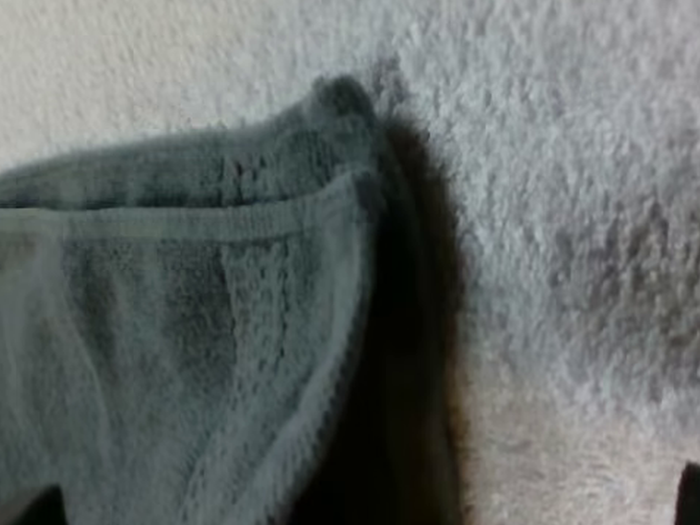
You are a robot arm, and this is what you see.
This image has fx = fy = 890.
Of the two, point (269, 32) and point (575, 35), which one is farther back?
Point (269, 32).
Give me the range from the camera to point (551, 32). [centimetres]
16.3 cm.
How far is point (540, 481) from where the picture was taken in centimetres?
17.4 cm.
Tell me the distance from the viewpoint to point (653, 115). [centimetres]
14.9 cm.
Determine the distance from point (60, 255) to point (540, 481). [centimetres]
18.0 cm.
Measure point (575, 35) to point (551, 32), straight line. [centimetres]
0.5 cm.
What's the depth to point (60, 255) in centimetres?
28.9 cm.
